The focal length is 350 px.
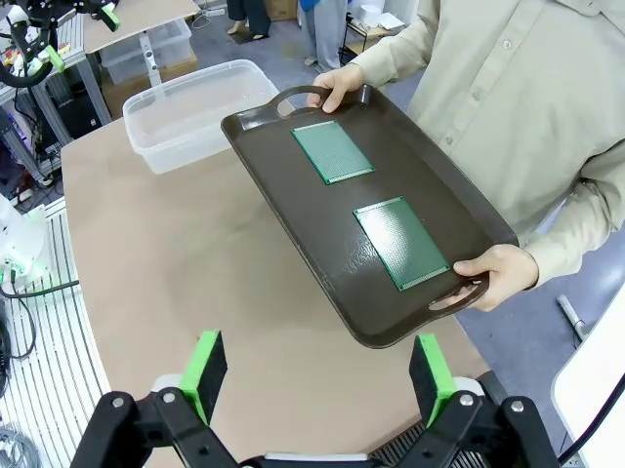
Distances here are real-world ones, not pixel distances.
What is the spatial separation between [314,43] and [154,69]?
3.729 feet

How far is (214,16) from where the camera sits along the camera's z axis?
103.52 inches

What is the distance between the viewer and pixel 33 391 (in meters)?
0.569

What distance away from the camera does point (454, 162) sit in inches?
20.41

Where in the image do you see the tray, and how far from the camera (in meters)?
[332,224], 0.446 meters

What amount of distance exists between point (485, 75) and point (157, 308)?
2.099 ft

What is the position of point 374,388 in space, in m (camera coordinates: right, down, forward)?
(0.101, 0.234, 0.532)

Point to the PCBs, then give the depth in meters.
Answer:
(332, 152), 0.509 meters

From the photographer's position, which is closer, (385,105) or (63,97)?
(385,105)

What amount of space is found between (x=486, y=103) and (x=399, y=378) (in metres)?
0.452

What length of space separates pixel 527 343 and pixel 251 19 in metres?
2.857

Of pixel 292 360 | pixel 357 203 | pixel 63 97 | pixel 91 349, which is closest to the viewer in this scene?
pixel 357 203

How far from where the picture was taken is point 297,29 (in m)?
2.510

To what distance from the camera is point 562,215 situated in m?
0.412

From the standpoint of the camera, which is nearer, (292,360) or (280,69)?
(292,360)

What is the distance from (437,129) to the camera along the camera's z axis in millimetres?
536

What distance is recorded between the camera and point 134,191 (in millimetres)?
673

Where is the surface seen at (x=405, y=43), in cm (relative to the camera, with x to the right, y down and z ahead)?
(17.3, -37.5, 55.9)

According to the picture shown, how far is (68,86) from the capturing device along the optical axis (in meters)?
1.730
